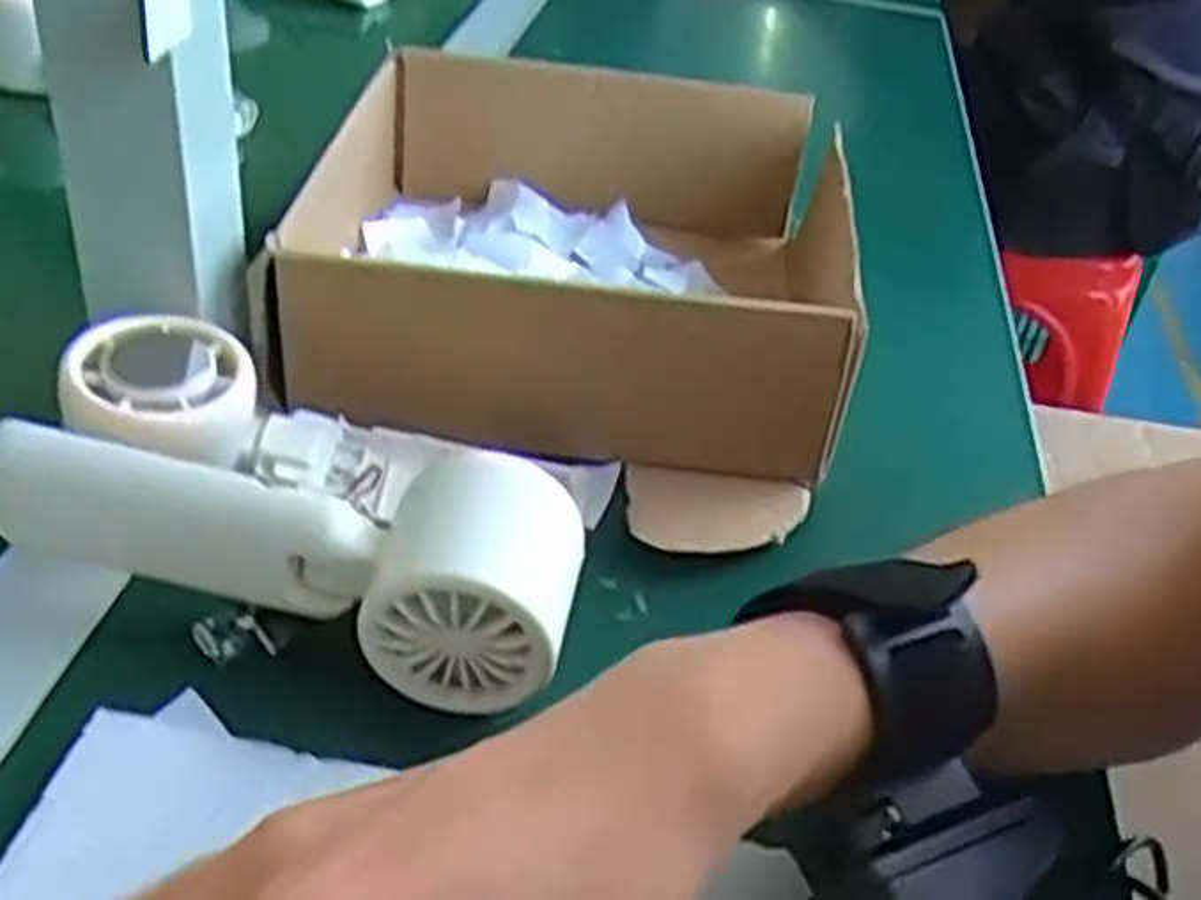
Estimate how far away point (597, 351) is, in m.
0.454
